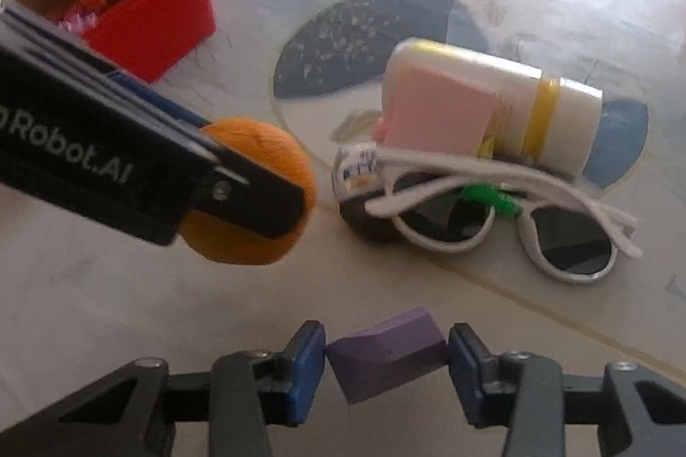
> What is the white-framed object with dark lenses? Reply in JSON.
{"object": "sunglasses"}
> How wide should I open the fingers to get around the purple block near (386, 353) in cm? Just the number.
1.8
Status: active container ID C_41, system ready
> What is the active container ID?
C_41
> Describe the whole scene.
Two dark gripper jaws at the bottom hold a purple block over a pale surface with blue-grey patterns. Behind it are white-framed sunglasses, a white container with a yellow band, a pink block-like item and a small green object. On the left, a black arm with white lettering is by a round orange object, and something red sits in the top left corner.
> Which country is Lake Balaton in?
Hungary
> Depth estimate for the purple block near (386, 353), please. Use cm. Just the number.
13.4
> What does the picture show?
A gripper holds a purple block above a light patterned surface, with sunglasses, a white bottle and other small items nearby, while a black robot arm reaches in beside an orange ball-like object.
